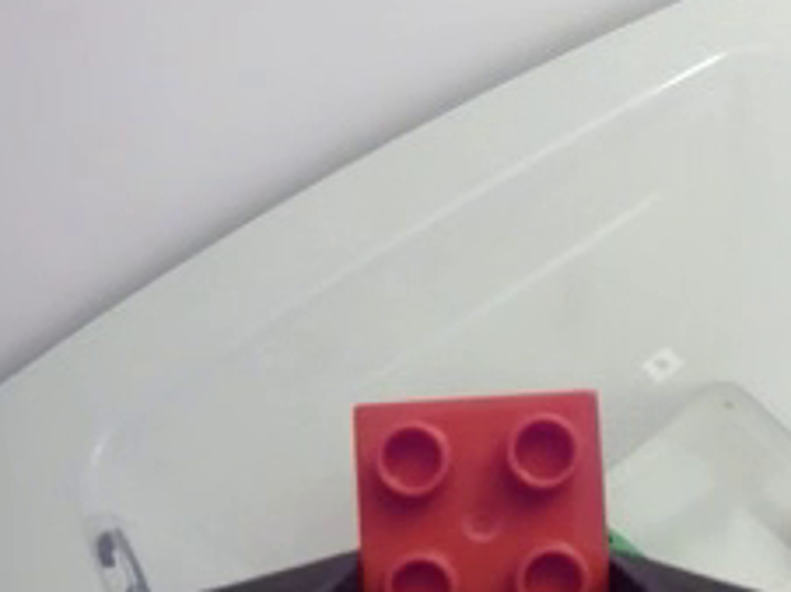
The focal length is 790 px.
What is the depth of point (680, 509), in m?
0.35
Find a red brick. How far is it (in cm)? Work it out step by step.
Position in the image: (488, 516)
Endpoints: (359, 524), (604, 512)
Size in pixels = sqrt((604 - 359)^2 + (524 - 512)^2) = 245 px
True size ≈ 3.2 cm
Depth = focal length * true size / size in pixels = 790 * 3.2 / 245 = 10.3 cm
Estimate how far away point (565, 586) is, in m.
0.10
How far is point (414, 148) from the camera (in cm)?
53.9
